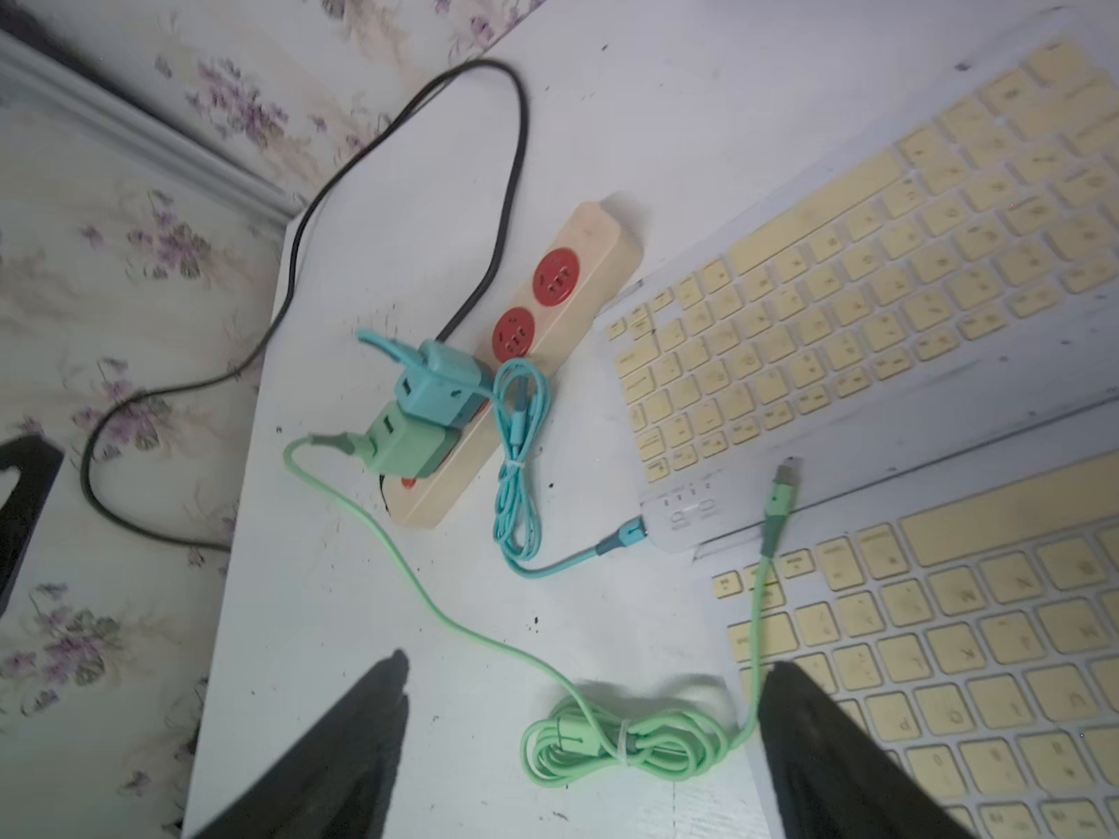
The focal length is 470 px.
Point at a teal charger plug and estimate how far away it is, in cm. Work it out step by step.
Pixel: (446, 403)
Edges: (406, 413), (430, 340)
Apparent size = sqrt((430 - 406)^2 + (413 - 340)^2) = 77 px
True size: about 4.5 cm
Depth = focal length * true size / apparent size = 470 * 4.5 / 77 = 27.5 cm
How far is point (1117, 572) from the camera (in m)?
0.156
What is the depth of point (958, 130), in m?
0.213
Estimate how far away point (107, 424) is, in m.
0.548
